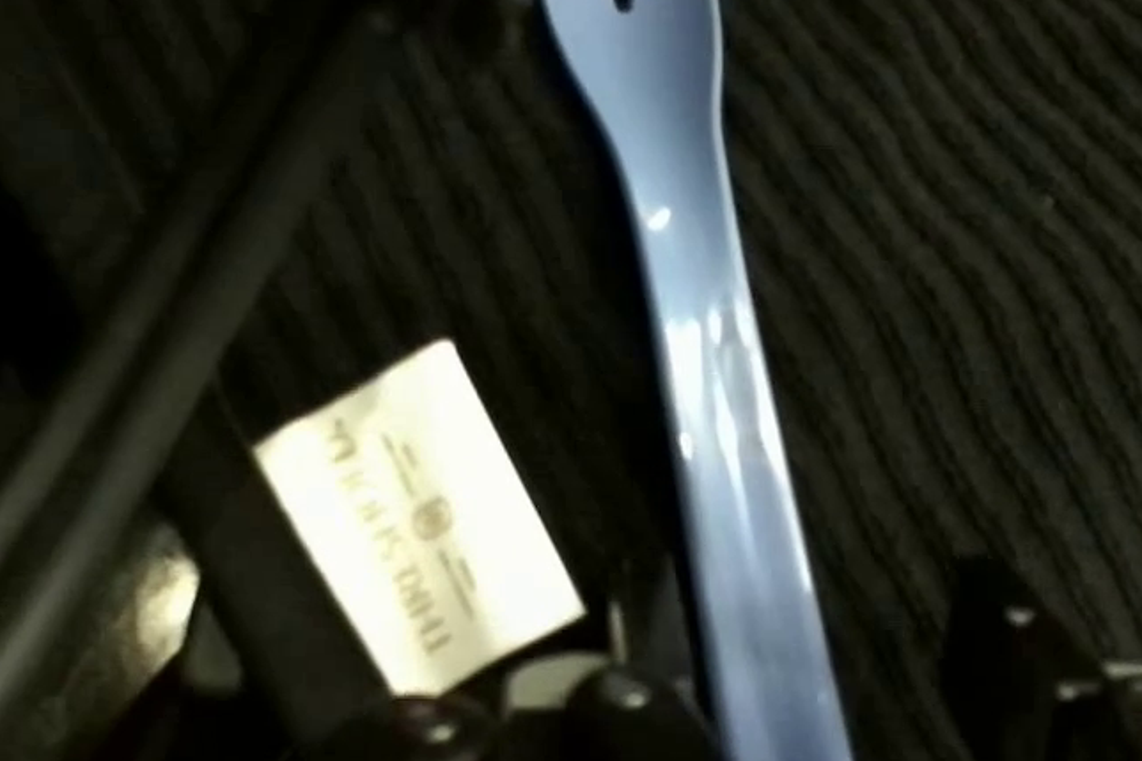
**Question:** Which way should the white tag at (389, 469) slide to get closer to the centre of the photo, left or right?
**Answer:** right

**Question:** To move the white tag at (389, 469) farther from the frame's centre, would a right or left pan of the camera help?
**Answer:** right

